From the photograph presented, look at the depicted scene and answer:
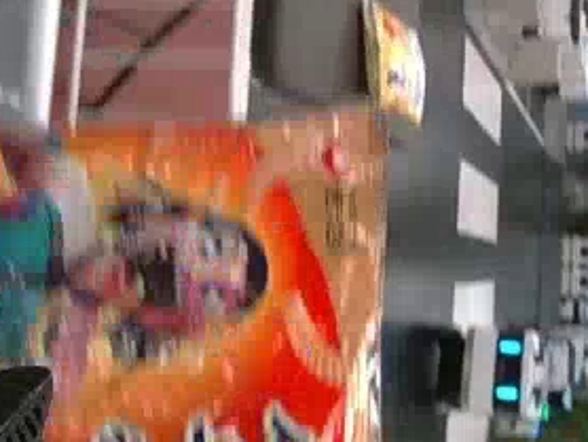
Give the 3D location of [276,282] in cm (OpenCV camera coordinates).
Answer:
(-0.6, 2.2, 30.5)

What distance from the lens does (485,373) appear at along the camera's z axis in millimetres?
4893

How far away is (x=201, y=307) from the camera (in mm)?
291

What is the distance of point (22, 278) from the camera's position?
0.274 m

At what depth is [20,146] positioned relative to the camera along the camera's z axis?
283 millimetres

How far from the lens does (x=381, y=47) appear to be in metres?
1.351

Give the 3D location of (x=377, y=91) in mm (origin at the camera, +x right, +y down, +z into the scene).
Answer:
(139, -214, 1363)

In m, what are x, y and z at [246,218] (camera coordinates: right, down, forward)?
(-0.016, -0.001, 0.302)

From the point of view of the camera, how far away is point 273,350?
0.992 ft

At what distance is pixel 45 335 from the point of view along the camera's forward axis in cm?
27.6

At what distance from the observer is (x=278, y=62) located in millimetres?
1107

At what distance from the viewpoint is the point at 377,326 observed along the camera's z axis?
1.117 feet
